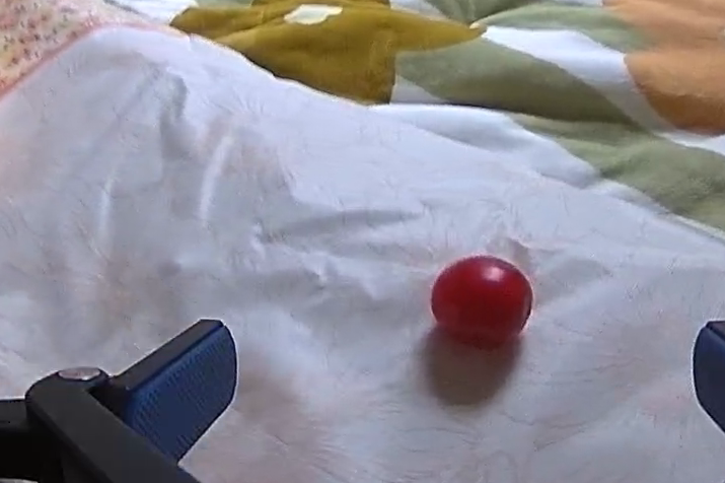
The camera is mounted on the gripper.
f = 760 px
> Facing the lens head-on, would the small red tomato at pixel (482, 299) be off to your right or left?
left
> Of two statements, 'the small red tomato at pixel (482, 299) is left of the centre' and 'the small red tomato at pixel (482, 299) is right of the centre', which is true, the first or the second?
the second
